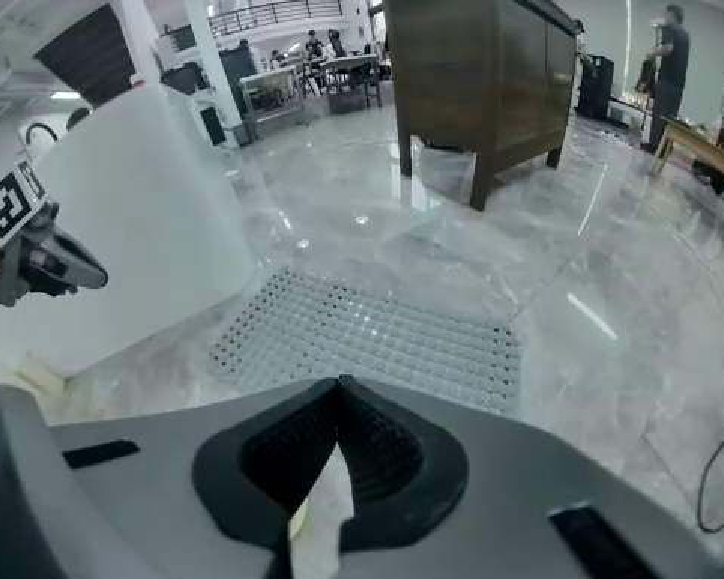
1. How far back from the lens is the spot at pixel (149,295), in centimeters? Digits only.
48.6
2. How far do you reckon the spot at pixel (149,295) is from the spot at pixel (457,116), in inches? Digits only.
42.7
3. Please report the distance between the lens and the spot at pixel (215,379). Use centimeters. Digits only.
45.0
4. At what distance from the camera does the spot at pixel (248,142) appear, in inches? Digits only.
92.3
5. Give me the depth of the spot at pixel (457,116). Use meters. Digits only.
0.588
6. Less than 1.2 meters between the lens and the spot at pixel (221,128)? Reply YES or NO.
NO
